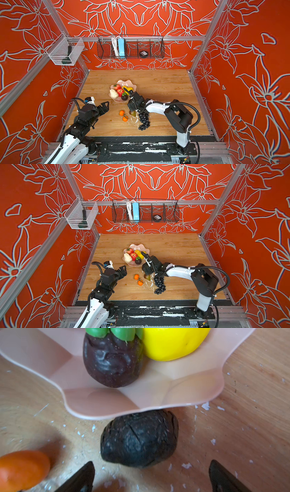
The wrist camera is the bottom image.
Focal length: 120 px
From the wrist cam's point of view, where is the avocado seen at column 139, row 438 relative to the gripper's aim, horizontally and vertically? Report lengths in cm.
Left by 1.2 centimetres, up by 1.7 centimetres
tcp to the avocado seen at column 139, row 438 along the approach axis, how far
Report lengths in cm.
1.2 centimetres
